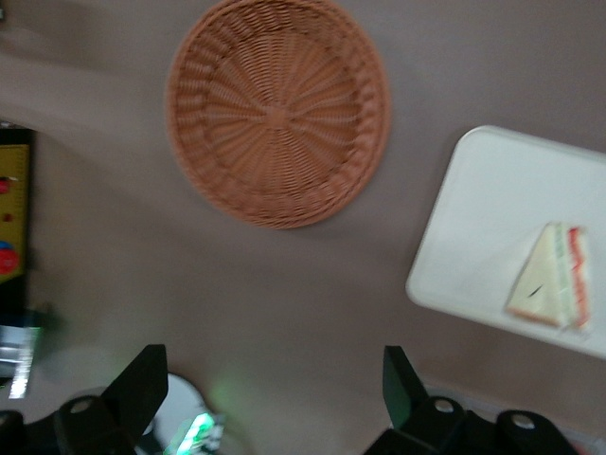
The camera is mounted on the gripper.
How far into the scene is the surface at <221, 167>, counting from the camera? Roughly 53.3 centimeters
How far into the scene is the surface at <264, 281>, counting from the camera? Roughly 59.1 centimeters
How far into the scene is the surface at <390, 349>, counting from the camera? Roughly 14.3 centimeters
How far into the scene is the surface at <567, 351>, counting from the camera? Roughly 54.7 centimeters
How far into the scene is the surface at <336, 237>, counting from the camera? Roughly 55.3 centimeters
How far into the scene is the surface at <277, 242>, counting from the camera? Roughly 56.9 centimeters
